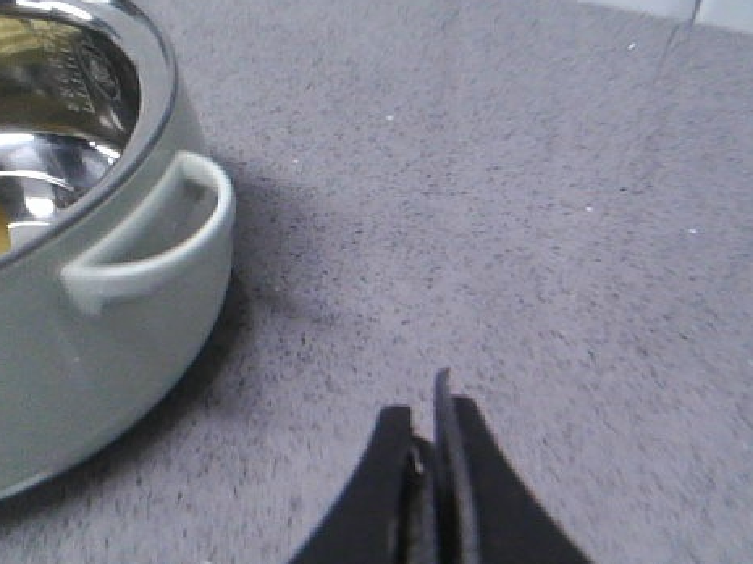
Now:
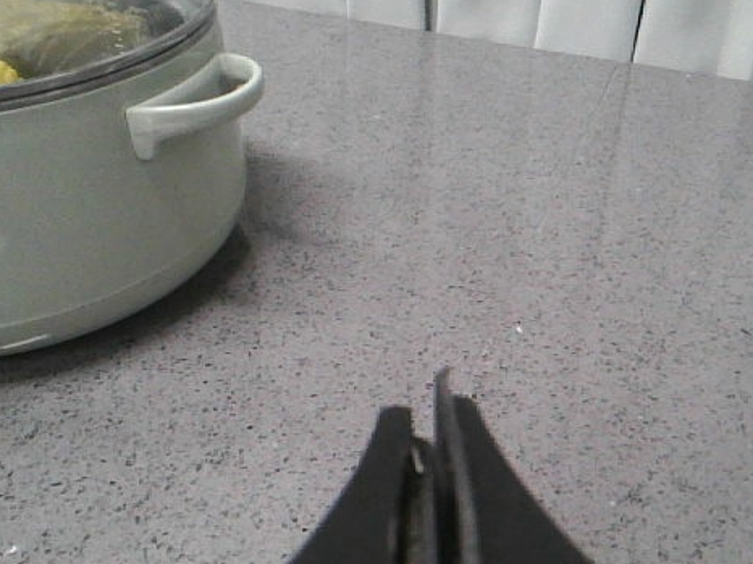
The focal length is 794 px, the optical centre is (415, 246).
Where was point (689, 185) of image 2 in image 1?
[752, 221]
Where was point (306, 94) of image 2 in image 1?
[311, 80]
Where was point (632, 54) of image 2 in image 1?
[696, 11]
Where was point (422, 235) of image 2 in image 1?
[437, 303]
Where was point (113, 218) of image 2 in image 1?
[62, 381]
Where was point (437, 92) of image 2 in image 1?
[462, 75]
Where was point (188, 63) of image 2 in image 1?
[138, 191]
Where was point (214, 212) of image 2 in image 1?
[189, 325]
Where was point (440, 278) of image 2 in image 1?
[455, 373]
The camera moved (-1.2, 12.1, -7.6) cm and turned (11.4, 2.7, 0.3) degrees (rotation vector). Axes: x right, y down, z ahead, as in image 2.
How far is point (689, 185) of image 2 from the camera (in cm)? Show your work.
In image 1: (752, 221)
Lens distortion: small
Corrected for the turn = (752, 221) rotated by (-11.4, -2.7, -0.3) degrees = (713, 378)
Disparity in y = 378 − 185 = 193 px
Pixels from centre = 378 − 246 = 132 px
Depth = (focal length × move down − pixels from centre × move ahead) ÷ disparity = (794 × 12.1 − 132 × (-7.6)) ÷ 193 = (9607.4 − (-1003.2)) ÷ 193 = 10610.6 ÷ 193 = 55.0 cm
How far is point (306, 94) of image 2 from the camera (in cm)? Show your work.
In image 1: (311, 80)
Lens distortion: small
Corrected for the turn = (311, 80) rotated by (-11.4, -2.7, -0.3) degrees = (275, 240)
Disparity in y = 240 − 94 = 146 px
Pixels from centre = 240 − 246 = -6 px
Depth = (focal length × move down − pixels from centre × move ahead) ÷ disparity = (794 × 12.1 − (-6) × (-7.6)) ÷ 146 = (9607.4 − 45.6) ÷ 146 = 9561.8 ÷ 146 = 65.5 cm
